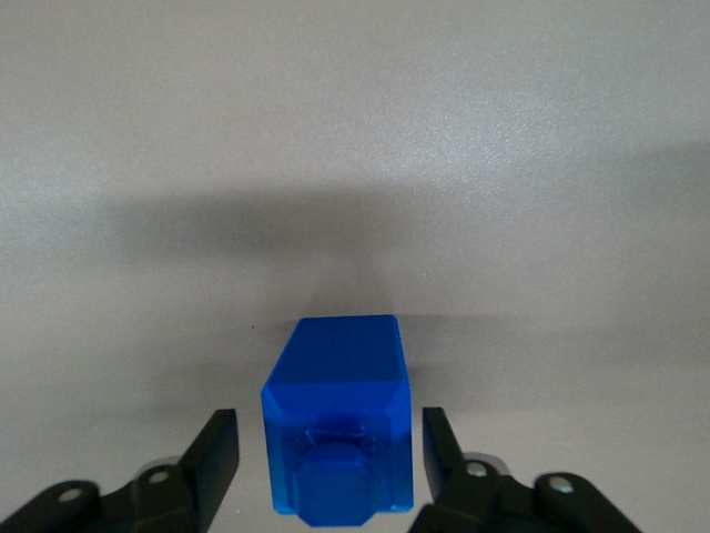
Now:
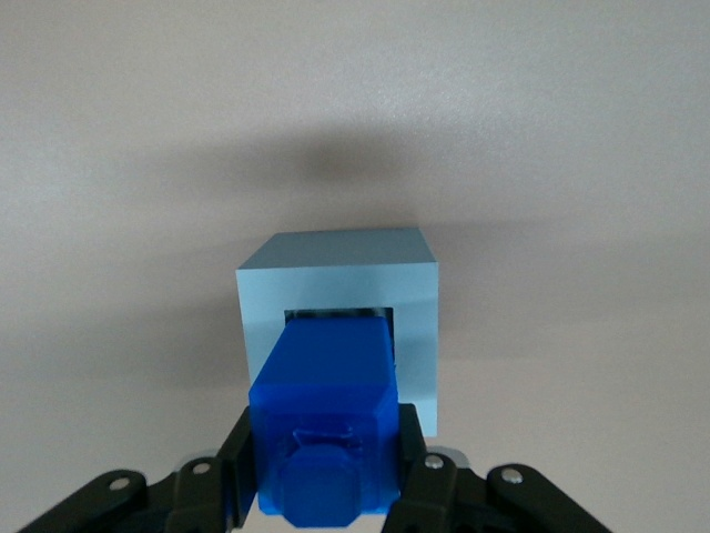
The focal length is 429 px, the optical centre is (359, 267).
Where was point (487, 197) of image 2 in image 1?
out of view
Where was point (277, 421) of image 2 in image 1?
moved
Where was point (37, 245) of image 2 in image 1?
[477, 130]
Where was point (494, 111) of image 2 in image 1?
out of view
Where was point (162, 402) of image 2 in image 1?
[603, 391]
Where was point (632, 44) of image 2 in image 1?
out of view
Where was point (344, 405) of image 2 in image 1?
moved
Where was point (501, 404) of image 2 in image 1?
out of view
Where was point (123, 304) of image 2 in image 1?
[587, 230]
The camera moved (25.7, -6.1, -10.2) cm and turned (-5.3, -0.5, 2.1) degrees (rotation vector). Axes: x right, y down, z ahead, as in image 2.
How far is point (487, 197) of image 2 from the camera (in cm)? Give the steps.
Match in image 1: out of view, so can't triangulate
Depth by eye ≈ 25.8 cm
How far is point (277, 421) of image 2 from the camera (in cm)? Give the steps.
Match in image 1: it moved, so can't triangulate
Depth by eye ≈ 13.0 cm
